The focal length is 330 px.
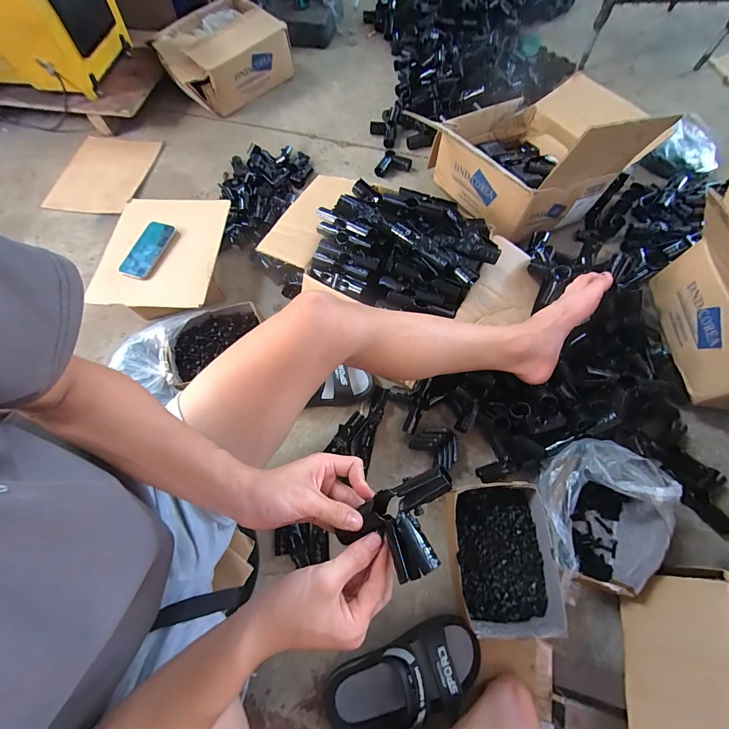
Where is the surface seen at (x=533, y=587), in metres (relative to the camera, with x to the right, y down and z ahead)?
(0.275, 0.363, 0.541)

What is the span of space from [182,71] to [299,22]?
582mm

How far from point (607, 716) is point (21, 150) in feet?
6.763

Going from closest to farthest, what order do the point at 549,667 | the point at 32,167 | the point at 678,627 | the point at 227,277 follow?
the point at 678,627, the point at 549,667, the point at 227,277, the point at 32,167

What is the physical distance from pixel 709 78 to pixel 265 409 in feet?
5.776

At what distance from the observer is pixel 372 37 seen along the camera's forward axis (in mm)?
1304

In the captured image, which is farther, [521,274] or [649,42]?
[649,42]

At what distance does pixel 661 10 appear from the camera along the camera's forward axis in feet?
3.872

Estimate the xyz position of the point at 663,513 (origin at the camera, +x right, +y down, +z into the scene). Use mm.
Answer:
(484, 242, 539)

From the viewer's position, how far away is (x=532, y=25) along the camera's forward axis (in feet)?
3.939

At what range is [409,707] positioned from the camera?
472 millimetres

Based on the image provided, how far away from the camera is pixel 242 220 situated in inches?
35.56

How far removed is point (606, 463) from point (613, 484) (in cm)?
3.3

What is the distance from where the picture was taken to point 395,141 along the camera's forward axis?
99.4cm

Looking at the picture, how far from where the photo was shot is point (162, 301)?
27.46 inches

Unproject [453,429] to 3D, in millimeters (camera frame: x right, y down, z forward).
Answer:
(180, 131, 675)

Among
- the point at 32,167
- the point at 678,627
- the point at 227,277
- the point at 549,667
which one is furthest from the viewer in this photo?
the point at 32,167

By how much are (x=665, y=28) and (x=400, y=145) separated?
110.0 cm

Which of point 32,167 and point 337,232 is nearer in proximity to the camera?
point 337,232

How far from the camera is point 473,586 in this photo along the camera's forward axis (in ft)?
1.821

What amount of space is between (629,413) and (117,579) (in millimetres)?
760

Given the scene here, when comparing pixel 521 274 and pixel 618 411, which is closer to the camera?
pixel 618 411

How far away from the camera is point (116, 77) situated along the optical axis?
1.068 metres
